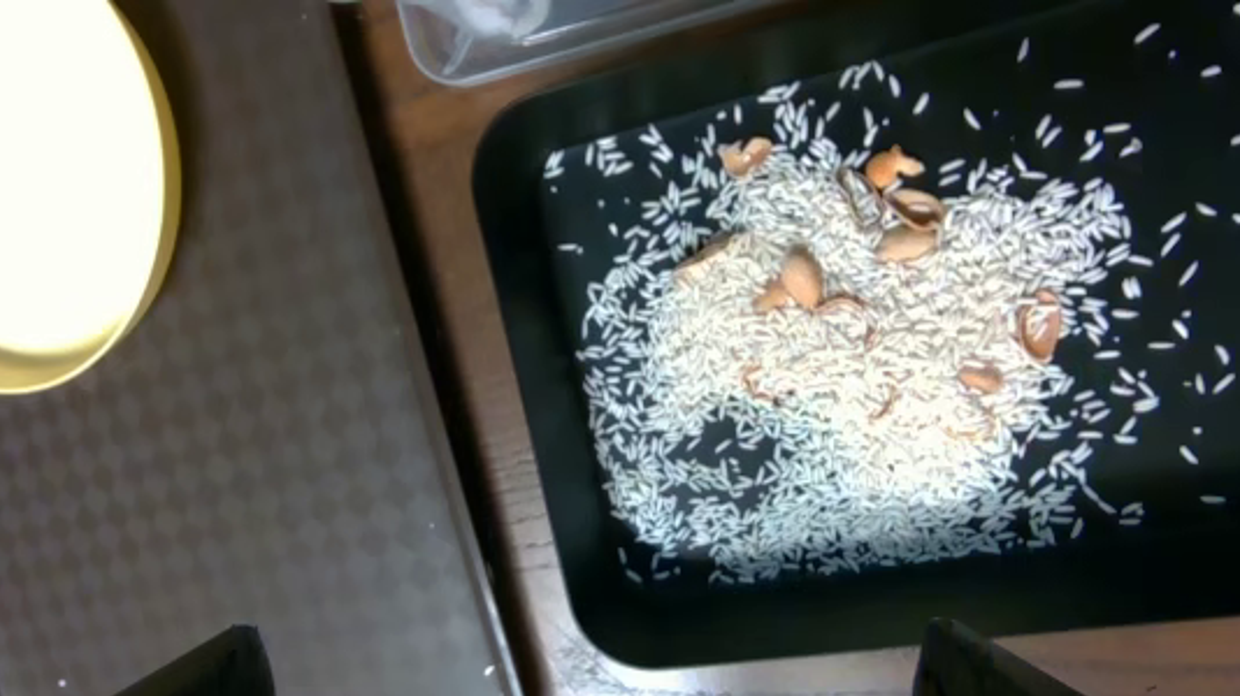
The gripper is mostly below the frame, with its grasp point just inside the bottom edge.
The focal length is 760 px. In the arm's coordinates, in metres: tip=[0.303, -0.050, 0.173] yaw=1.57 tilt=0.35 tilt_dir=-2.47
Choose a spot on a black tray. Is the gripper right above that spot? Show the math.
Black tray: at (1213, 560)
Going straight down, the gripper lands at: (694, 434)
Offset right in the image ~ 0.161 m
Offset up in the image ~ -0.030 m
Image right, in the arm's axes = (cos(yaw), sin(yaw)) = (cos(1.57), sin(1.57)) = (0.001, 1.000)
Image up, in the arm's axes = (-sin(yaw), cos(yaw)) = (-1.000, 0.001)
Move = offset right * image right + offset up * image up = 0.161 * (0.001, 1.000) + (-0.030) * (-1.000, 0.001) = (0.030, 0.161) m
Goal = tip + move = (0.303, -0.050) + (0.030, 0.161) = (0.333, 0.111) m
Distance to move = sqrt(0.030**2 + 0.161**2) = 0.164 m
Lined up (within 0.02 m)? 0.164 >= 0.02, so no
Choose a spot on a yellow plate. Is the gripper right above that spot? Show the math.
Yellow plate: at (10, 138)
Going straight down, the gripper lands at: (694, 434)
Offset right in the image ~ -0.286 m
Offset up in the image ~ 0.115 m
Image right, in the arm's axes = (cos(yaw), sin(yaw)) = (cos(1.57), sin(1.57)) = (0.001, 1.000)
Image up, in the arm's axes = (-sin(yaw), cos(yaw)) = (-1.000, 0.001)
Move = offset right * image right + offset up * image up = -0.286 * (0.001, 1.000) + 0.115 * (-1.000, 0.001) = (-0.115, -0.286) m
Goal = tip + move = (0.303, -0.050) + (-0.115, -0.286) = (0.188, -0.336) m
Distance to move = sqrt((-0.115)**2 + (-0.286)**2) = 0.308 m
Lined up (within 0.02 m)? 0.308 >= 0.02, so no
